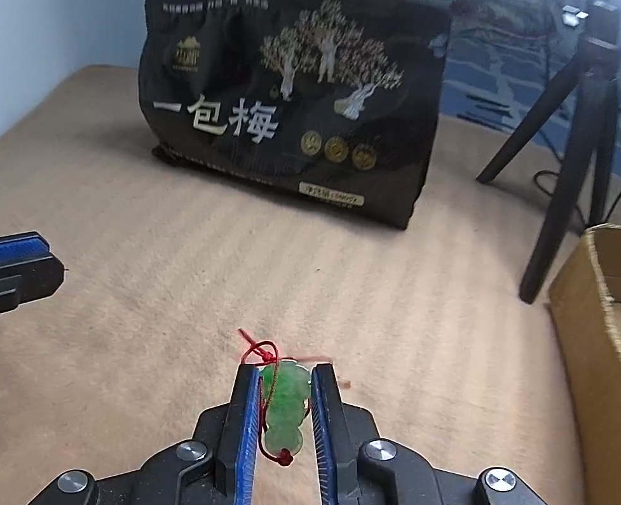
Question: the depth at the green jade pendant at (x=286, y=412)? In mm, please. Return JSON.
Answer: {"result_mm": 115}

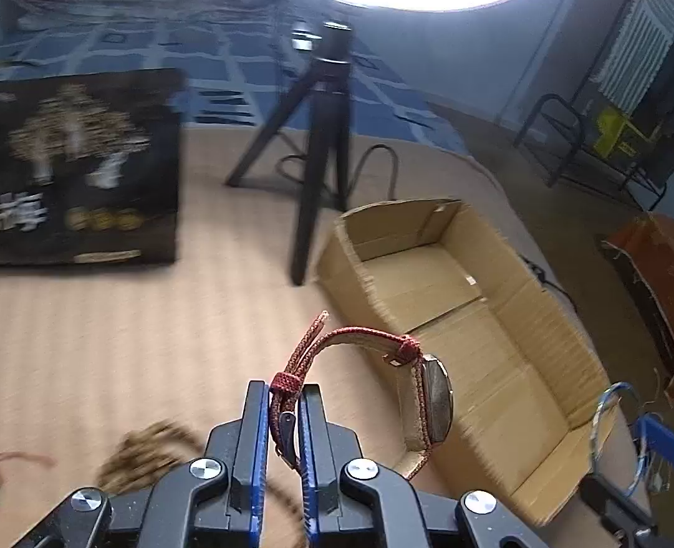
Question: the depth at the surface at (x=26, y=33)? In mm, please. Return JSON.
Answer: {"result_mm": 559}

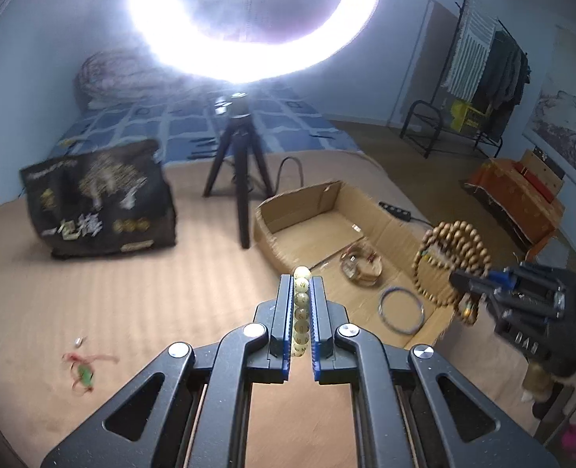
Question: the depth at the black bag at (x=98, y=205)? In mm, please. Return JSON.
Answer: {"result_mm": 239}

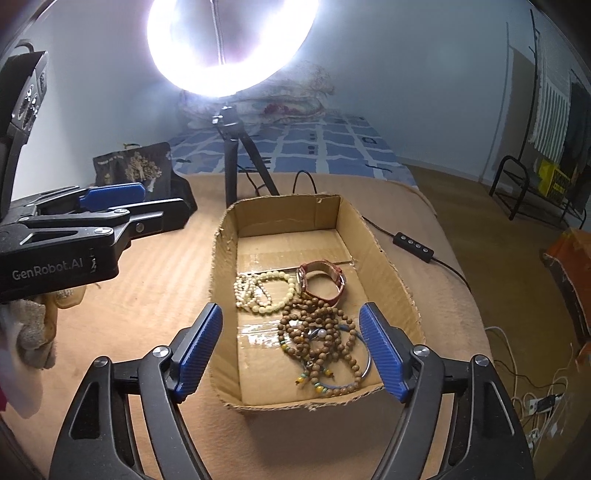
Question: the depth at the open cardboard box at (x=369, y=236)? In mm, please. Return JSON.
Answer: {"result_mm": 255}

